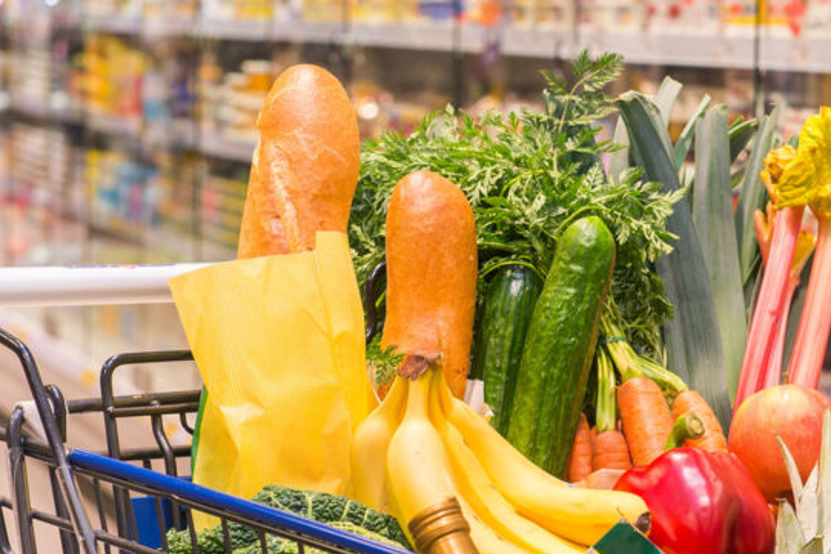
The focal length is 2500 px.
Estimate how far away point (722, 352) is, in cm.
223.4
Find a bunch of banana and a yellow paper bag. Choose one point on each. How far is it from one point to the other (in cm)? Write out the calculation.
Bunch of banana: pixel (478, 478), depth ≈ 199.0 cm
Yellow paper bag: pixel (278, 369), depth ≈ 201.4 cm
Difference in the image plane ≈ 18.2 cm
Depth difference = 201.4 - 199.0 = 2.4 cm
Straight-line distance = √(difference in the image plane² + depth difference²) = √(18.2² + 2.4²) = 18.4 cm
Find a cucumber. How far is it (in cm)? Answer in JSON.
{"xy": [561, 346], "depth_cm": 207.3}
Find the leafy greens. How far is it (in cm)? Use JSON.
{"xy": [532, 187], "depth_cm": 218.2}
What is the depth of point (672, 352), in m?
2.24
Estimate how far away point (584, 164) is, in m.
2.25
